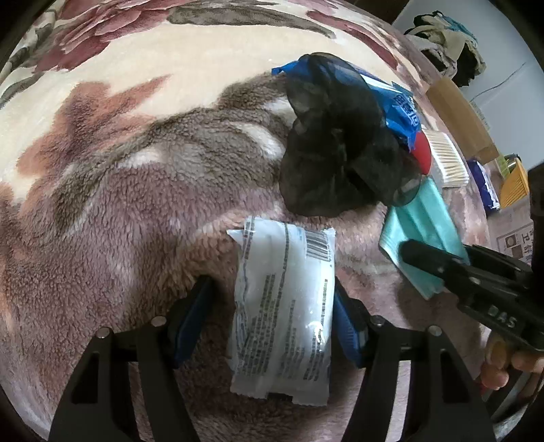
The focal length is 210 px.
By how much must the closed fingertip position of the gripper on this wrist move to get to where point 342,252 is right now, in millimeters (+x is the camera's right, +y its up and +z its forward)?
(47, 18, 1)

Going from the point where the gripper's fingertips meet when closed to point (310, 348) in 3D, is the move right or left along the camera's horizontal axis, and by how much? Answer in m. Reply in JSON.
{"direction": "right", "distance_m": 0.018}

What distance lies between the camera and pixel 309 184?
105 millimetres

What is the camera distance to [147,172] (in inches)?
3.92

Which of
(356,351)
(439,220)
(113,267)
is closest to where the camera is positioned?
(356,351)

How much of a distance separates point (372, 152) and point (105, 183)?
147 mm

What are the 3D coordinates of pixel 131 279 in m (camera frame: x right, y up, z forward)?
(-0.075, -0.028, 0.092)

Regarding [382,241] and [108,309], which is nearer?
[108,309]

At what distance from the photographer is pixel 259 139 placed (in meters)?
0.12

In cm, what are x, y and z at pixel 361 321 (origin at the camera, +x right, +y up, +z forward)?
(3.7, -3.9, 7.5)

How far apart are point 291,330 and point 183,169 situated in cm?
9.9

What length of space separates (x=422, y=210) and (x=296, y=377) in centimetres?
13.7

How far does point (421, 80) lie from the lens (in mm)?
296

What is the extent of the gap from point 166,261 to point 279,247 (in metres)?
0.06

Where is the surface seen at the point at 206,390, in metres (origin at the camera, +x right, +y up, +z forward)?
(-0.035, -0.088, 0.083)

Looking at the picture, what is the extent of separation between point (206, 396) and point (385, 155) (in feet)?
0.52

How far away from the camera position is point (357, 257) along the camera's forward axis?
0.13 meters

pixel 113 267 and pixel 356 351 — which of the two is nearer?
pixel 356 351

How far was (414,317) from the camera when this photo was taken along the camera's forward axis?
12.3cm

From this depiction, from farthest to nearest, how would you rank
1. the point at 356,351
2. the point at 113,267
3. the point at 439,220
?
the point at 439,220
the point at 113,267
the point at 356,351

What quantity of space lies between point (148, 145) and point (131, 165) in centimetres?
1.6

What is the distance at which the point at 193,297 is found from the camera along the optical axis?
0.09m

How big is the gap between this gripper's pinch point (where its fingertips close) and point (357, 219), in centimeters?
7.3

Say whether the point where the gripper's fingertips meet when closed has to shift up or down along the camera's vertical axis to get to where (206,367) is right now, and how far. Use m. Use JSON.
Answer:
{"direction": "down", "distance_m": 0.040}

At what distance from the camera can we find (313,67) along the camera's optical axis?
0.241 ft

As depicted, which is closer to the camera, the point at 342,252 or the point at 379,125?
the point at 379,125

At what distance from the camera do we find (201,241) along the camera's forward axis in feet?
0.35
